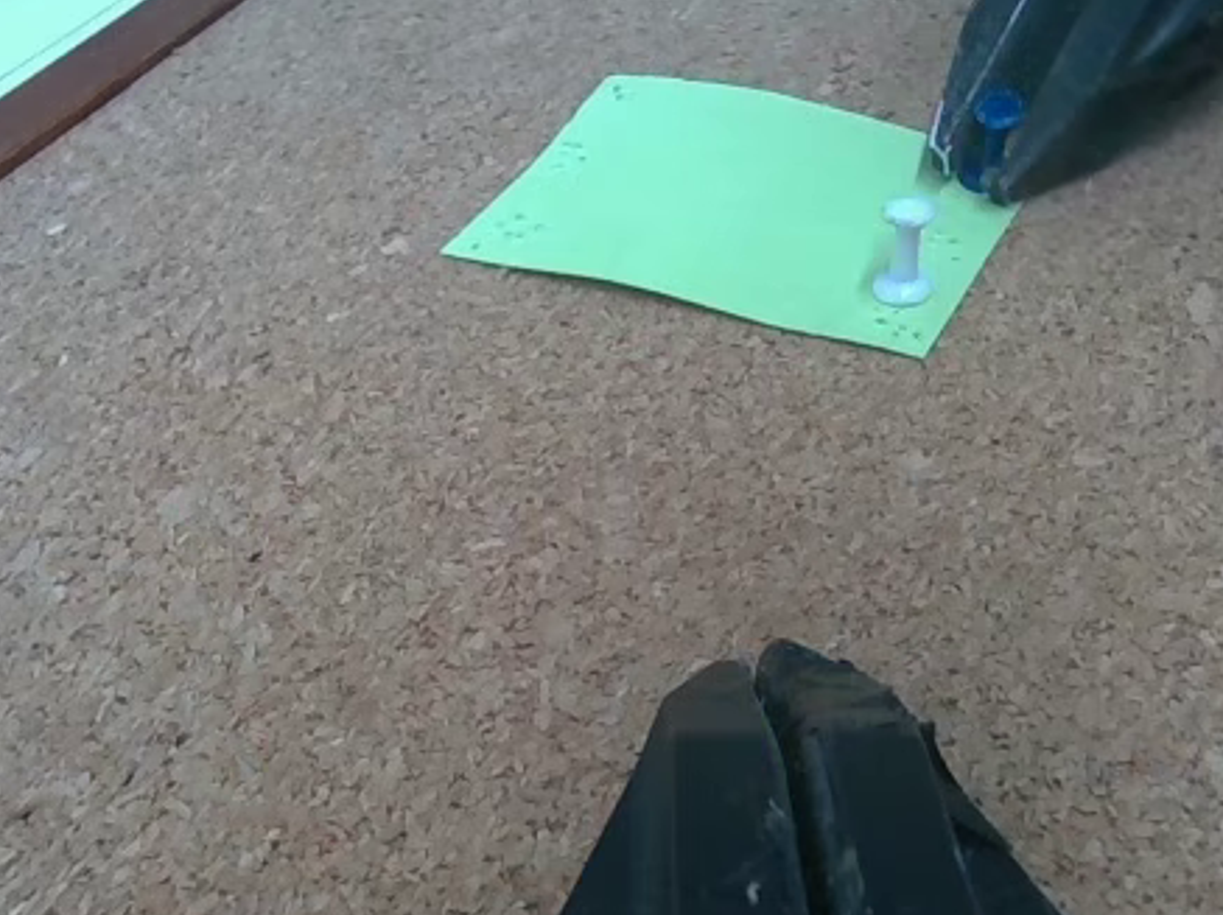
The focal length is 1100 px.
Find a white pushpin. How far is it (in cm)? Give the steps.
Position in the image: (905, 284)
Edges: (901, 306), (905, 197)
Apparent size = sqrt((905 - 901)**2 + (306 - 197)**2) = 109 px
Real size ~ 1.3 cm
Distance = focal length * real size / apparent size = 1100 * 1.3 / 109 = 13.1 cm
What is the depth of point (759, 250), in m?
0.151
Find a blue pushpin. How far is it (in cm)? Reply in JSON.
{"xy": [997, 110], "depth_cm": 14.8}
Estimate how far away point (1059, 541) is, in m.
0.117
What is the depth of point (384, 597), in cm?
11.9
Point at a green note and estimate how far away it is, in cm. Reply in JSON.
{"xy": [731, 200], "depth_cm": 15.9}
